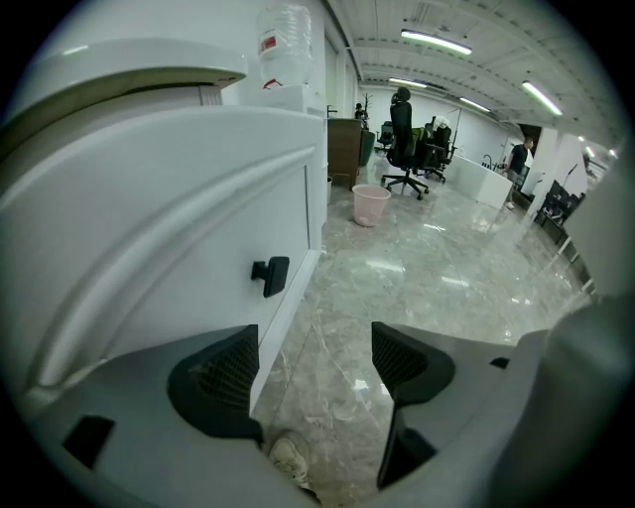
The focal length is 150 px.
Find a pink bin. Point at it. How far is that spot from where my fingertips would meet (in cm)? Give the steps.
Where the fingertips would meet: at (327, 321), depth ≈ 11.0 cm
Pink bin: at (371, 198), depth ≈ 92.6 cm
Forward = object depth − fingertip depth = 92.6 − 11.0 = 81.6 cm
Right of the fingertips ≈ 34.9 cm
Down from the fingertips ≈ -41.1 cm
Straight-line distance = √(forward² + right² + down²) = √(81.6² + 34.9² + (-41.1)²) = 97.8 cm
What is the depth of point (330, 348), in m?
0.528
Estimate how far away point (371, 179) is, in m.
2.052
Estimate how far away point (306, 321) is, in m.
0.611
